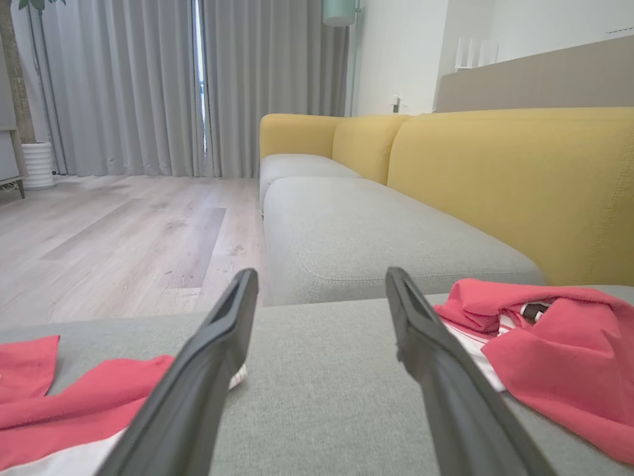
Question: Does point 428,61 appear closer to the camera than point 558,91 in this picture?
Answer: no

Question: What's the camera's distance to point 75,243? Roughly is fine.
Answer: 153 cm

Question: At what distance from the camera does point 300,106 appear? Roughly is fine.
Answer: 344 cm

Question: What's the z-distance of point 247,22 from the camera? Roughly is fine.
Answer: 312 cm

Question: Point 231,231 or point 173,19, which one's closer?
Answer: point 231,231

